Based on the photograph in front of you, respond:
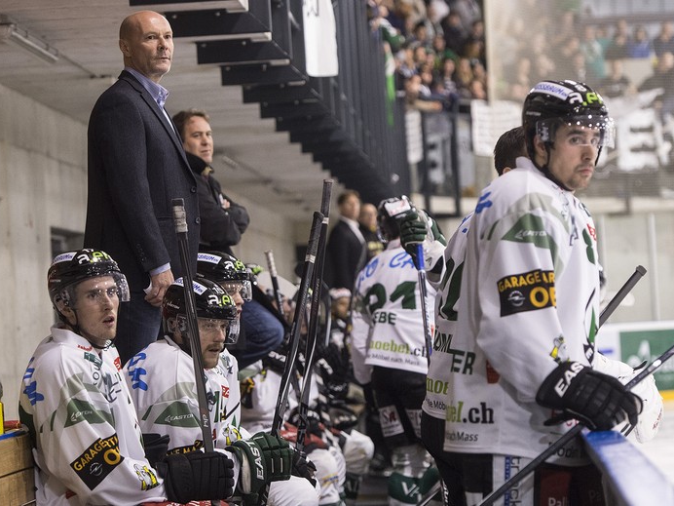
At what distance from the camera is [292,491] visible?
4.78 metres

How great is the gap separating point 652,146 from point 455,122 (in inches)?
128

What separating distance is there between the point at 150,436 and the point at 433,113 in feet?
46.7

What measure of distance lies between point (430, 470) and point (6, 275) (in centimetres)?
331

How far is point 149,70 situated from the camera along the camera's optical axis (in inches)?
175

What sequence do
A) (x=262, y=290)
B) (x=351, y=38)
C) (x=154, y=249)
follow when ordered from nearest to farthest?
(x=154, y=249) → (x=262, y=290) → (x=351, y=38)

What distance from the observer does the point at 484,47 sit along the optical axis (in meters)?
19.5

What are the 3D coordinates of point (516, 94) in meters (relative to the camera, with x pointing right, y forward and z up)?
(2.59, 18.47, 2.29)

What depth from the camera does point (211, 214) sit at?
5.43m

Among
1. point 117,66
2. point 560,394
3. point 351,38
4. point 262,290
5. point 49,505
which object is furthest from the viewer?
point 351,38

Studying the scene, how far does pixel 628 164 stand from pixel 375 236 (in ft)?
29.7

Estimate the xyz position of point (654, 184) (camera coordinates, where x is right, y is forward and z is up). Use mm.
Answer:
(4696, 19007, 1010)

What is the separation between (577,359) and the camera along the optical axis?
302 centimetres

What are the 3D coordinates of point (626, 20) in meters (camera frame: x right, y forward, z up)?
(4.42, 19.58, 3.54)

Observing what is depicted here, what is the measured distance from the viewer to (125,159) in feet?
13.9

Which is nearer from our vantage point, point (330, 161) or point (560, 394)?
point (560, 394)

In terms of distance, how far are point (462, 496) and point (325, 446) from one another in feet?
9.56

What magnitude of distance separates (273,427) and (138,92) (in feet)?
4.06

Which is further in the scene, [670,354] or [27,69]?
[27,69]

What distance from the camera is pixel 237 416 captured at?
173 inches

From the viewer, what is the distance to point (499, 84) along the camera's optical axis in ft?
61.1

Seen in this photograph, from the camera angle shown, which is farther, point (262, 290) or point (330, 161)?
point (330, 161)

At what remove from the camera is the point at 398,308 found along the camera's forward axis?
20.9ft
